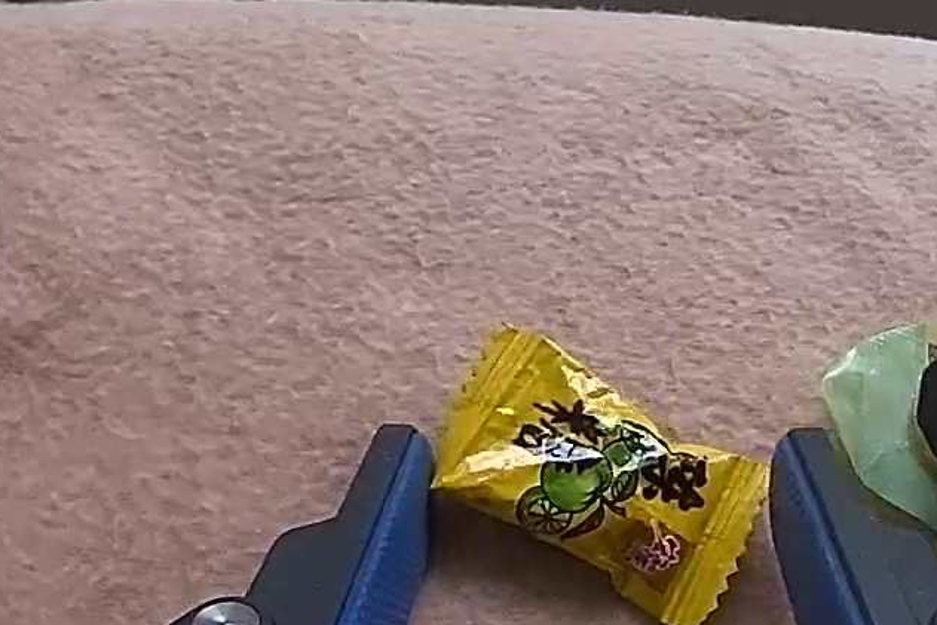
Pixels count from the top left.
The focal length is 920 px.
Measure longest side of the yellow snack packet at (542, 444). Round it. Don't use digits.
Five centimetres.
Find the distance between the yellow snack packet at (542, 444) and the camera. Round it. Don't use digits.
Twelve centimetres.
